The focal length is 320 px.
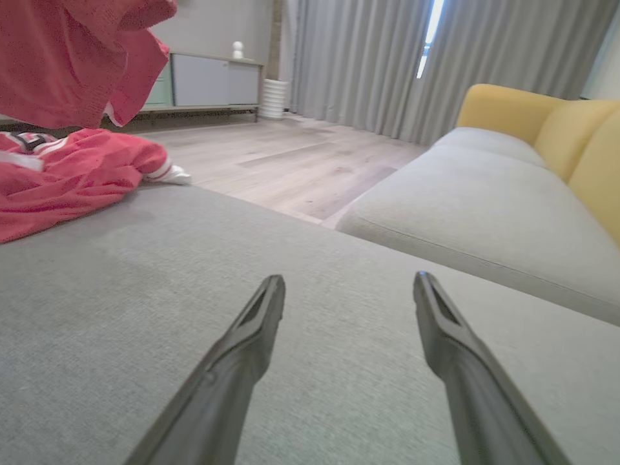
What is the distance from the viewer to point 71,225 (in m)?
0.335

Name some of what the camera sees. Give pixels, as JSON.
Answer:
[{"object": "garment", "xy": [41, 181]}]

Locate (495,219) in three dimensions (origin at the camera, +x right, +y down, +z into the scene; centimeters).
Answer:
(34.6, -2.5, 56.3)

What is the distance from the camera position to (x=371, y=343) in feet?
0.735

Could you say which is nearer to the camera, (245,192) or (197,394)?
(197,394)

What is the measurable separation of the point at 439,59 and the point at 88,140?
3.474m

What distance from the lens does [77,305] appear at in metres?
0.237

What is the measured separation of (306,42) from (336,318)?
409.3 centimetres

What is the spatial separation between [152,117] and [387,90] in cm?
229.3

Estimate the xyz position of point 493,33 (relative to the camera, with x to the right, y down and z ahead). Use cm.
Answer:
(168.5, -183.3, 284.8)

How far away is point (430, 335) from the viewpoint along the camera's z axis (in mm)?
82

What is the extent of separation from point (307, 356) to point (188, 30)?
3046 millimetres

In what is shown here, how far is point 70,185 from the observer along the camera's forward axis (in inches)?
14.81

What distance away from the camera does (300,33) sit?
3.714 m

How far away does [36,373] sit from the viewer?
0.187 meters

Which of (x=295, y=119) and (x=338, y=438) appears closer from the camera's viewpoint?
(x=338, y=438)

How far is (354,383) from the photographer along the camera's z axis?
0.191 meters

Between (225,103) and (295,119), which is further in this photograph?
(295,119)
